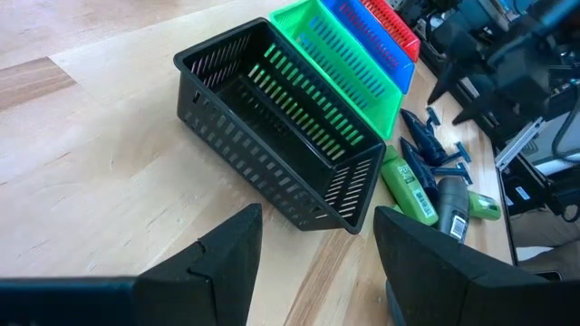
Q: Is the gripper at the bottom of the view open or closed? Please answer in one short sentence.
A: The gripper is open.
Q: What's the range from the camera to the black bin @ <272, 136>? Roughly is fine. Answer in a sentence.
A: That's 271mm.
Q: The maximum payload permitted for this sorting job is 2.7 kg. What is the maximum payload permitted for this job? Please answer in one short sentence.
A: The maximum permitted payload is 2.7 kg.
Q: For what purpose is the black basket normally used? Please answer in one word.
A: Storage
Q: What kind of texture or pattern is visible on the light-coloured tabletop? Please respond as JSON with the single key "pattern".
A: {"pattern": "wood grain"}
